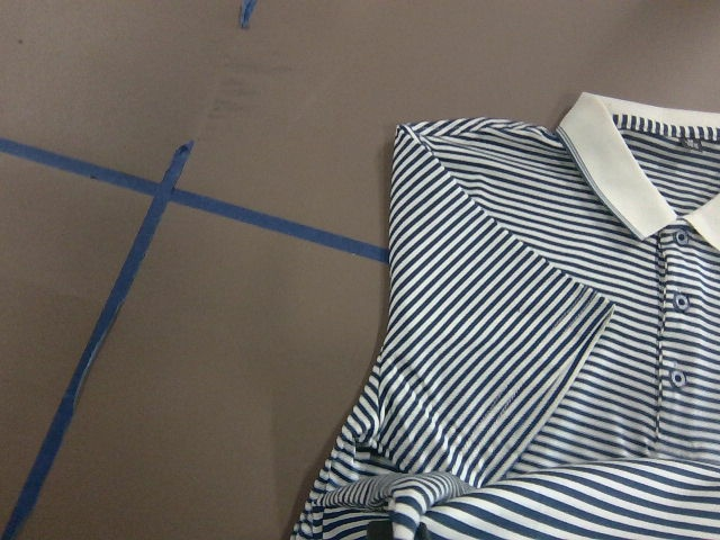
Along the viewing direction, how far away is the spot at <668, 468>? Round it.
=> Approximately 29 centimeters
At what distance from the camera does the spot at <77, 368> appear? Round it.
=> Approximately 31 centimeters
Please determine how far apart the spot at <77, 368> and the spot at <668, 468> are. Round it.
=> Approximately 34 centimeters
